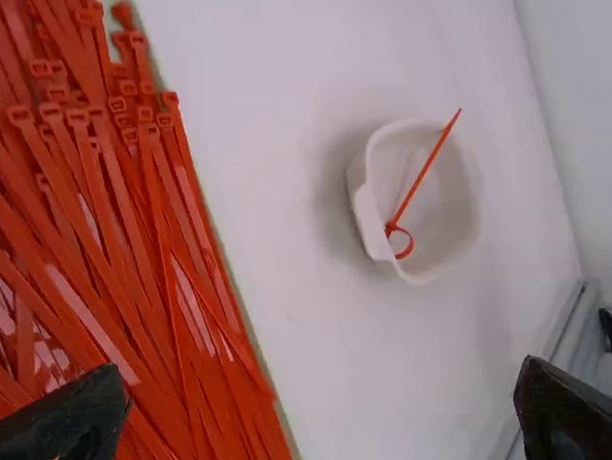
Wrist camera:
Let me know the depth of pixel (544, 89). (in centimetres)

Somewhere near 84.5 centimetres.

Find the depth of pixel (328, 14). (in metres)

Its depth is about 0.381 metres.

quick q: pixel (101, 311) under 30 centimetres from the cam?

yes

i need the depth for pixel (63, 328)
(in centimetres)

I'd estimate 18.7 centimetres.

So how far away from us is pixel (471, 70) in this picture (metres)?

The camera is 0.604 metres from pixel (471, 70).

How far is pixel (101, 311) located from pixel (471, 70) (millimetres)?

roughly 605 millimetres

